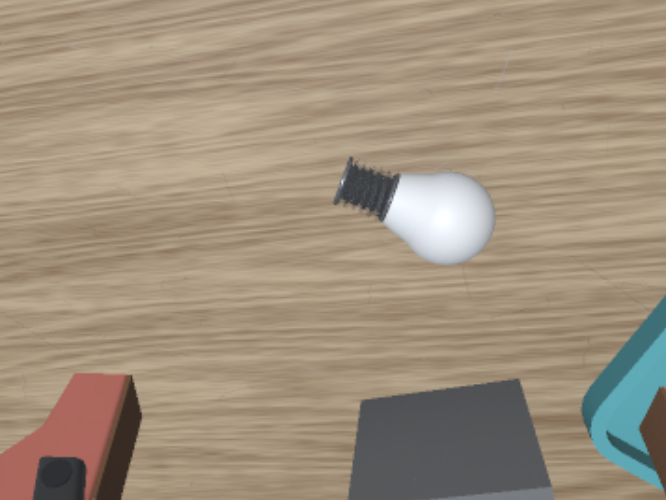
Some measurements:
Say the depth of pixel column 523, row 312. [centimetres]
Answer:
~24.2 centimetres
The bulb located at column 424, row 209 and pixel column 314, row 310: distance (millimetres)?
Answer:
~65 millimetres
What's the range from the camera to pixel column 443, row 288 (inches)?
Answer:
~9.5 inches
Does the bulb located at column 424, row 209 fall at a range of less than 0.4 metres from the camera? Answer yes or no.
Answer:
Yes
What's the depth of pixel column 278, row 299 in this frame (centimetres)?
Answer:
~25.1 centimetres
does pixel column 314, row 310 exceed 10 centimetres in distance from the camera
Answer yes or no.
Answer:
Yes
